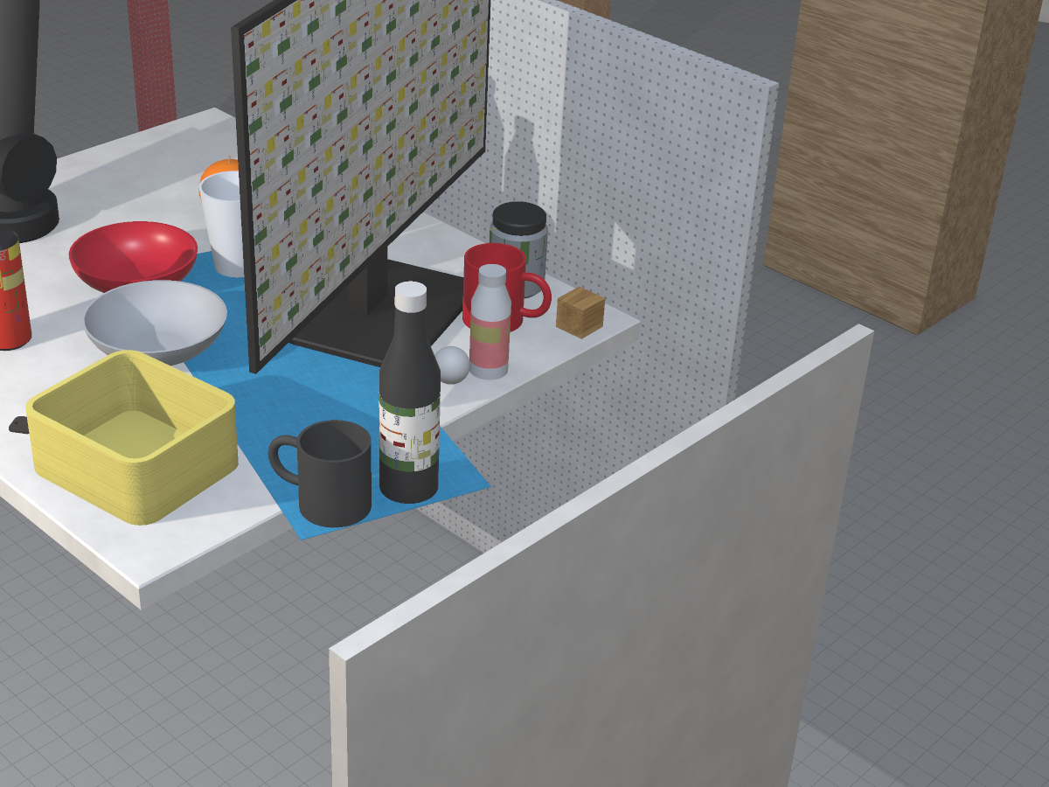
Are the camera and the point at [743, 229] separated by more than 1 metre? yes
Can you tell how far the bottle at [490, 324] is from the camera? 1.81 metres
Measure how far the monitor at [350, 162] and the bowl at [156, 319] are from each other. 0.32 metres
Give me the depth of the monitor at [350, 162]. 1.77 metres
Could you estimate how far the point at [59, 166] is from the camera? 2.25 metres
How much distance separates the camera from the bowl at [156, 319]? 1.91 metres
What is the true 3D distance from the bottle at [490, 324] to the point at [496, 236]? 0.19 metres
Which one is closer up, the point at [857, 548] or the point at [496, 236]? the point at [496, 236]
